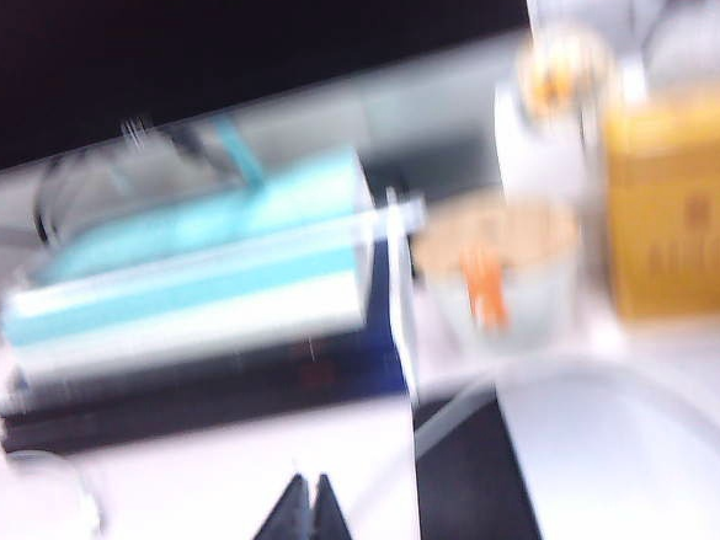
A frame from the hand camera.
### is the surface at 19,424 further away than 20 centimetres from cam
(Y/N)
Y

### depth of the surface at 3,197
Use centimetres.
59.9 centimetres

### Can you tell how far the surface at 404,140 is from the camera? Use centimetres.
56.0 centimetres

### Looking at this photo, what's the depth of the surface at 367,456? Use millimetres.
326 millimetres

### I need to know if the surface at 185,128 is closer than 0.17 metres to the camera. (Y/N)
N

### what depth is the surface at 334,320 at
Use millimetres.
368 millimetres

